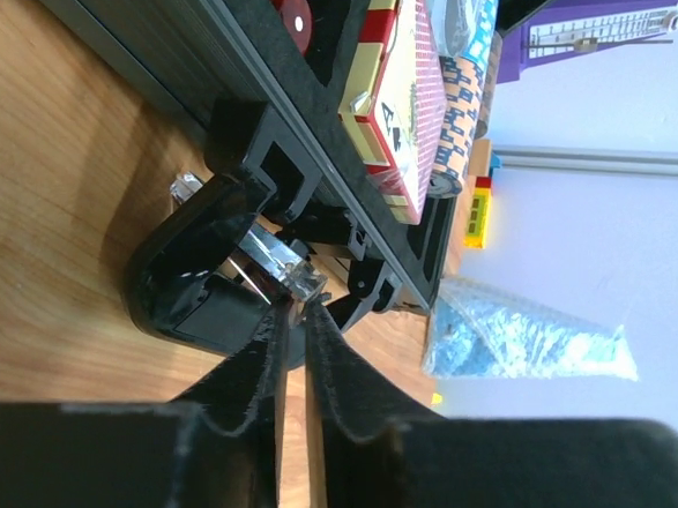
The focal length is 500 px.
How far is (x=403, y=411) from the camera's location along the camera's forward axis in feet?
0.242

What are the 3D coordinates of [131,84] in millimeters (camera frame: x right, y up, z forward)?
(-55, 45, 127)

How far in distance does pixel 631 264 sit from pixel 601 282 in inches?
1.91

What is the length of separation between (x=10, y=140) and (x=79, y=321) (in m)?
0.052

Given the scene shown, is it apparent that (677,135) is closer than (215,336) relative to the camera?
No

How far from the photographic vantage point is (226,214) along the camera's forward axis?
0.131 meters

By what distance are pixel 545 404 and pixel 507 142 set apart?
0.412 meters

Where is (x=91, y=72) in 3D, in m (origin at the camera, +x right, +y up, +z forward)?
(-0.066, 0.049, 0.128)

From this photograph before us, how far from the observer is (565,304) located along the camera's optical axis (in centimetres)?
78.5

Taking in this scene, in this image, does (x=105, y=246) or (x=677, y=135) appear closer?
(x=105, y=246)

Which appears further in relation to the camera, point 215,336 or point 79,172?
point 215,336

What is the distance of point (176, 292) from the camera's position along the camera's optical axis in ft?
0.447

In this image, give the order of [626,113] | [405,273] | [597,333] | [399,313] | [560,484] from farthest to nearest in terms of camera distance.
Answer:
1. [626,113]
2. [597,333]
3. [399,313]
4. [405,273]
5. [560,484]

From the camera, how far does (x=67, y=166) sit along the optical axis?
0.410 feet

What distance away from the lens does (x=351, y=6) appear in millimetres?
152

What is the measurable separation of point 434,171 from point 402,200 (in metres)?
0.058

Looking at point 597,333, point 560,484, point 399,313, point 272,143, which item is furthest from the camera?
point 597,333

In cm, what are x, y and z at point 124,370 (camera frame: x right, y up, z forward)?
(-6.9, -3.7, 15.4)

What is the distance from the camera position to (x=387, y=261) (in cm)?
22.7

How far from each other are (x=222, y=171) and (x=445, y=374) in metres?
0.533

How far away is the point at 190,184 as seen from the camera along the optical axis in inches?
6.51

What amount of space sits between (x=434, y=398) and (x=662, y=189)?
1.536 ft

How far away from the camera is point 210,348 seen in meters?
0.165
